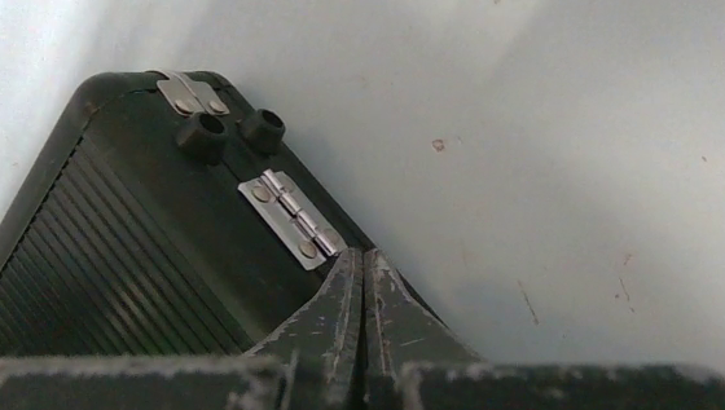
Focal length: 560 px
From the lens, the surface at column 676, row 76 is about 5.7 in away.
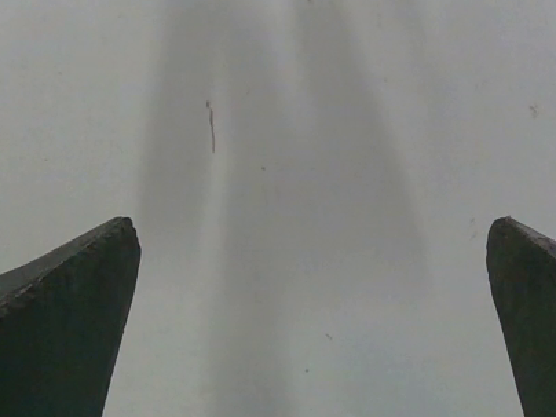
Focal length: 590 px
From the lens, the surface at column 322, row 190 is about 9.5 in away.
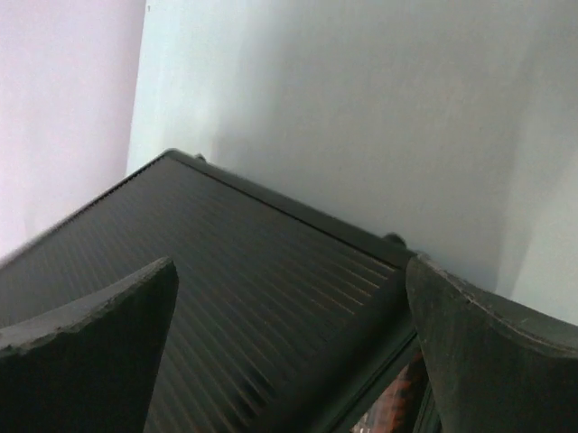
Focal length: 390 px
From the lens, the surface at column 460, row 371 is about 3.9 in away.
